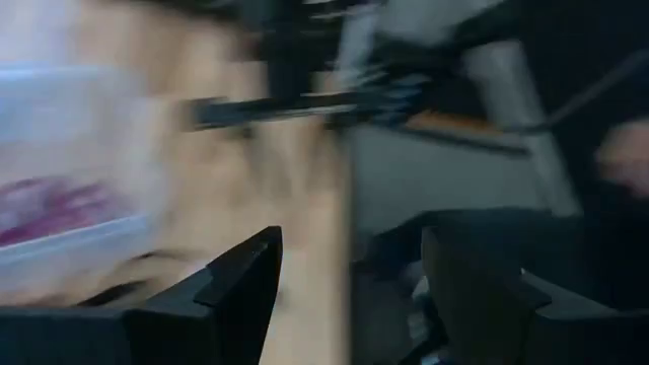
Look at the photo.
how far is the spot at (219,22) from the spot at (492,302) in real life 66.8 cm.
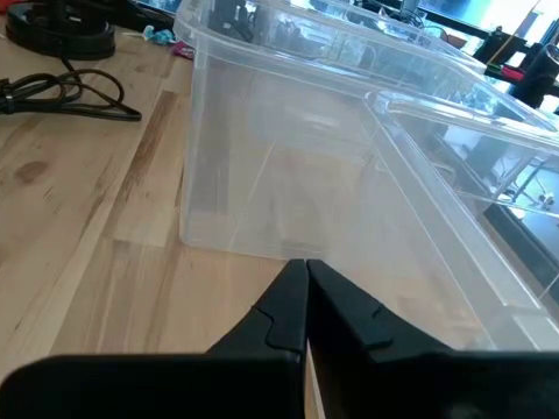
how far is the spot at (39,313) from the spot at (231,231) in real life 12.4 cm.
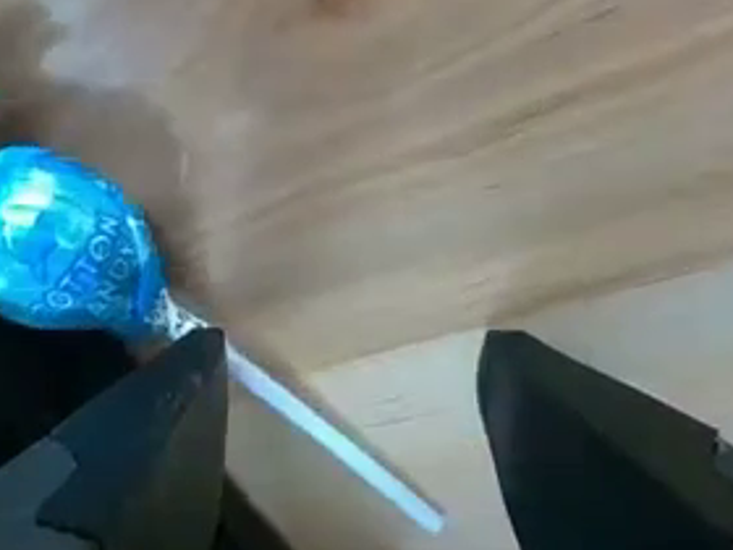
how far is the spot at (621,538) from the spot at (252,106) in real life 5.7 cm.
